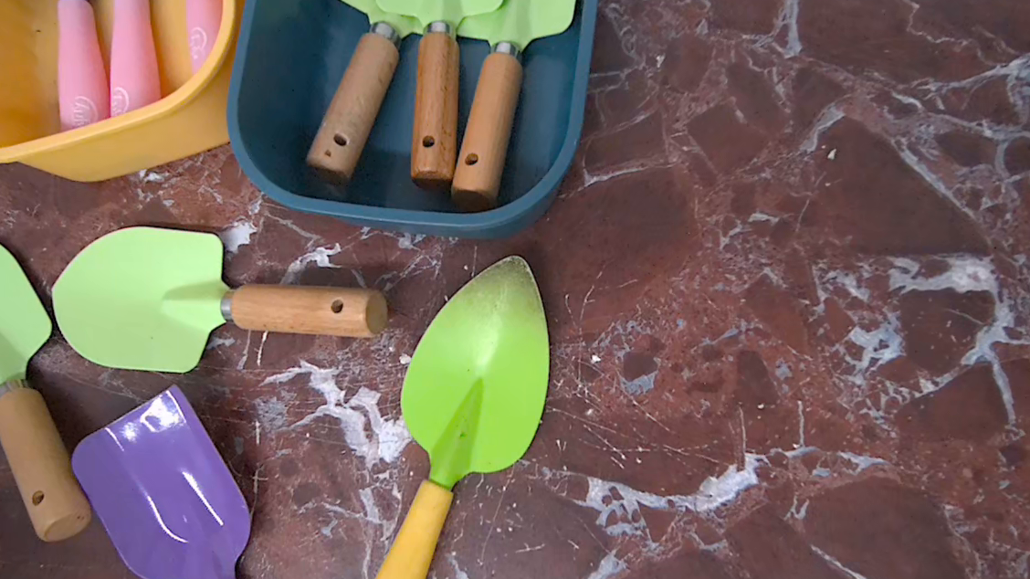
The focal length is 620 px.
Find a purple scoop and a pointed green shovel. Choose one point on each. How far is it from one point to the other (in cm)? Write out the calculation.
Purple scoop: pixel (154, 476), depth ≈ 31.2 cm
Pointed green shovel: pixel (477, 373), depth ≈ 31.9 cm
Difference in the image plane ≈ 16.9 cm
Depth difference = 31.9 − 31.2 = 0.7 cm
Total distance = √(difference in the image plane² + depth difference²) = √(16.9² + 0.7²) = 16.9 cm
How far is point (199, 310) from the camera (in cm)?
33.4
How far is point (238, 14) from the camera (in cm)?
29.8
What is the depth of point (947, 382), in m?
0.303
